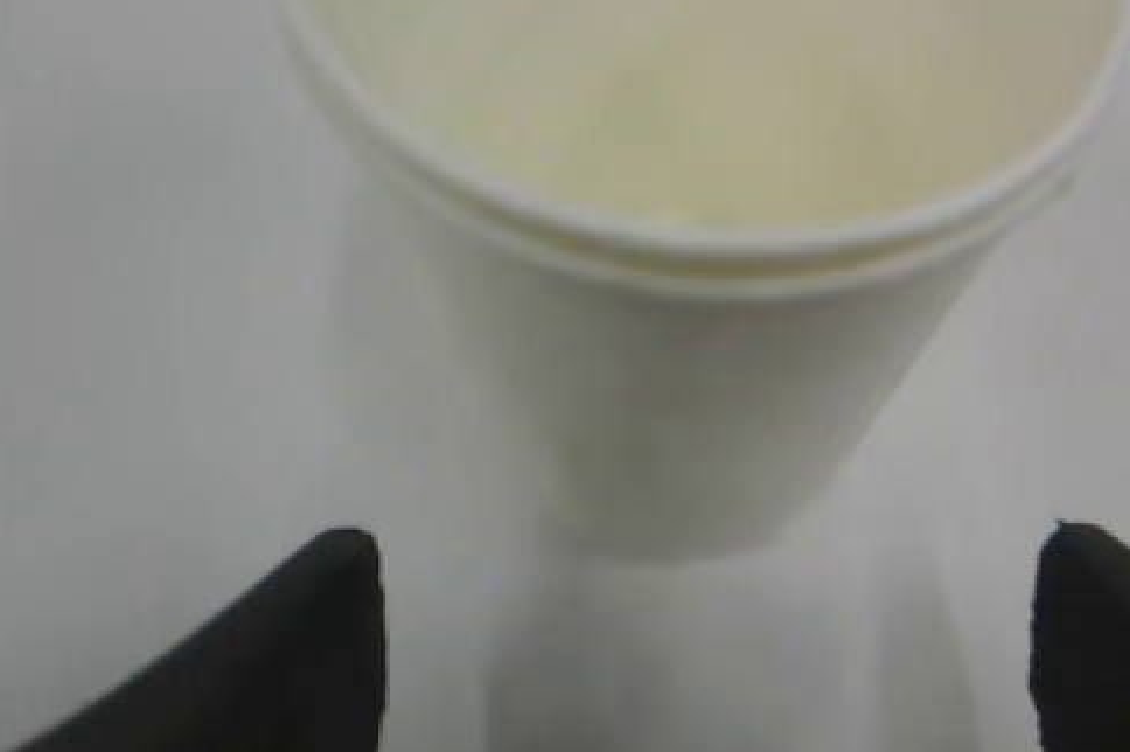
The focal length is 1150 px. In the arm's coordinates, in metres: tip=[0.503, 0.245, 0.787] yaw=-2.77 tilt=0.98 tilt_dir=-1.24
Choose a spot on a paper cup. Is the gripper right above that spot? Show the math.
Paper cup: pixel (701, 185)
Spot straight below the gripper: (690, 702)
Gap right in the image ≈ 0.000 m
Gap up in the image ≈ 0.070 m
Image right, in the arm's axes = (cos(yaw), sin(yaw)) = (cos(-2.77), sin(-2.77)) = (-0.932, -0.363)
Image up, in the arm's axes = (-sin(yaw), cos(yaw)) = (0.363, -0.932)
Move = gap right * image right + gap up * image up = 0.000 * (-0.932, -0.363) + 0.070 * (0.363, -0.932) = (0.025, -0.065) m
Target = tip + move = (0.503, 0.245) + (0.025, -0.065) = (0.528, 0.180) m
Distance to move = sqrt(0.025^2 + (-0.065)^2) = 0.070 m
Lined up (within 0.02 m)? 0.070 >= 0.02, so no
